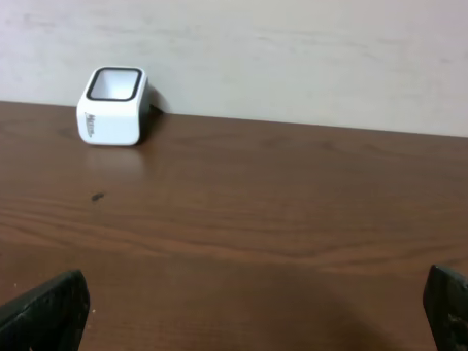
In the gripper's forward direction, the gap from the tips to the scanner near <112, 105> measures 39.4 centimetres.
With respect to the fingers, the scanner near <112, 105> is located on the left.
